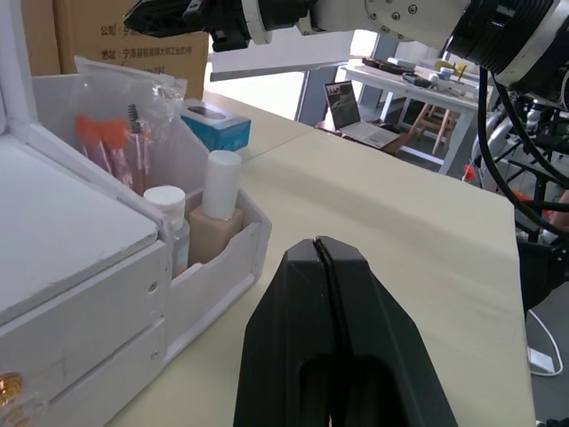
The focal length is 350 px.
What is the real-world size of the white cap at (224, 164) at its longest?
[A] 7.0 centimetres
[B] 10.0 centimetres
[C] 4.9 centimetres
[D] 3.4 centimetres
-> [C]
